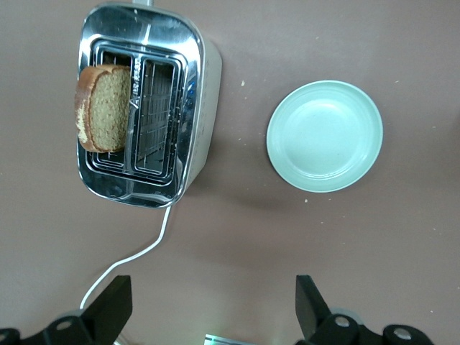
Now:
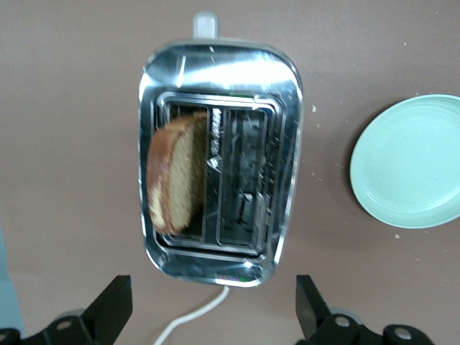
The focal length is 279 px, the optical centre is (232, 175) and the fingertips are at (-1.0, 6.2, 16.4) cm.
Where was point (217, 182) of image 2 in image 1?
[135, 116]
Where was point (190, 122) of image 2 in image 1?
[118, 67]
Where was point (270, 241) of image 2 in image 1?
[175, 169]
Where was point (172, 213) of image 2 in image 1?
[95, 133]
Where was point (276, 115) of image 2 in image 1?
[181, 68]
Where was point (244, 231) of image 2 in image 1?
[157, 163]
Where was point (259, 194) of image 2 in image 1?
[168, 130]
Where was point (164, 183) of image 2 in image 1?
[87, 105]
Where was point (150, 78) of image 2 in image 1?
[89, 28]
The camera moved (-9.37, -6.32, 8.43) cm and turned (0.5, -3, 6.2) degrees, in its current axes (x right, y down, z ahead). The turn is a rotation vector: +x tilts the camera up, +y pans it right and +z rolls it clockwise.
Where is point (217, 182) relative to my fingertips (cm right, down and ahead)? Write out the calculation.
Same point in image 1: (135, 116)
Lens distortion: small
Corrected for the turn = (135, 116) rotated by (-0.5, 3, -6.2) degrees = (146, 129)
Shift in x = 146 - 217 = -71 px
Pixels from centre = 146 - 232 = -86 px
Depth = (focal length * move right - pixels from centre * move ahead) / shift = (279 * (-9.37) - (-86) * 8.43) / (-71) = (-2614.23 - (-724.98)) / (-71) = -1889.25 / (-71) = 26.6 cm
Right of the camera = (x - centre x) * depth / focal length = (217 - 232) * 26.6 / 279 = -1.4 cm
Down from the camera = (y - centre y) * depth / focal length = (182 - 175) * 26.6 / 279 = 0.7 cm
From the fingertips = (right, down, depth) - fingertips = (-1.4, 0.7, 26.6) - (-1.0, 6.2, 16.4) = (-0.4, -5.5, 10.2) cm
Between the fingers? no
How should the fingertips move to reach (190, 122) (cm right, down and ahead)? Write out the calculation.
Same point in image 1: (118, 67)
Lens distortion: small
Corrected for the turn = (118, 67) rotated by (-0.5, 3, -6.2) degrees = (124, 84)
Shift in x = 124 - 190 = -66 px
Pixels from centre = 124 - 232 = -108 px
Depth = (focal length * move right - pixels from centre * move ahead) / shift = (279 * (-9.37) - (-108) * 8.43) / (-66) = (-2614.23 - (-910.44)) / (-66) = -1703.79 / (-66) = 25.8 cm
Right of the camera = (x - centre x) * depth / focal length = (190 - 232) * 25.8 / 279 = -3.9 cm
Down from the camera = (y - centre y) * depth / focal length = (122 - 175) * 25.8 / 279 = -4.9 cm
From the fingertips = (right, down, depth) - fingertips = (-3.9, -4.9, 25.8) - (-1.0, 6.2, 16.4) = (-2.9, -11.1, 9.4) cm
Between the fingers? no
